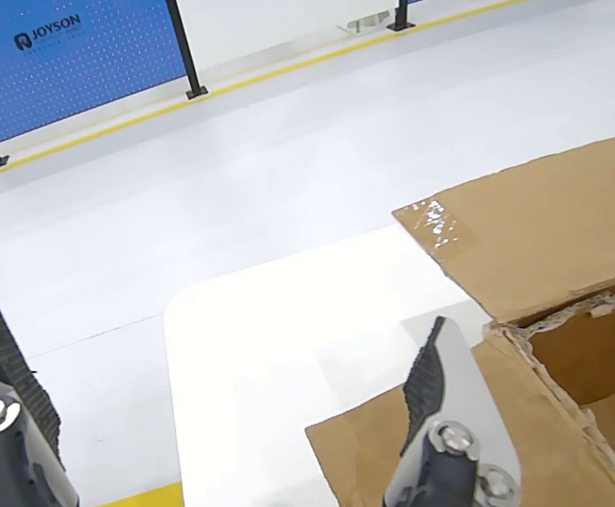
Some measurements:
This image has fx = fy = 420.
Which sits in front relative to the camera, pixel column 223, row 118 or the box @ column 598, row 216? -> box @ column 598, row 216
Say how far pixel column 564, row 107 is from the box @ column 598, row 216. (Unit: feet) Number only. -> 7.0
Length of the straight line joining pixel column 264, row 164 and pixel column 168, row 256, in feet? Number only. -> 2.2
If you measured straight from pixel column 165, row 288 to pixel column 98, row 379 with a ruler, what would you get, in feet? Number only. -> 1.4
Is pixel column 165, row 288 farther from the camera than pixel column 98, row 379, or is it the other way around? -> pixel column 165, row 288
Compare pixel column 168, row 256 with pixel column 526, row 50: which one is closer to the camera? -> pixel column 168, row 256
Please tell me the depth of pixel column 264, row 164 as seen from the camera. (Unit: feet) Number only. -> 6.6
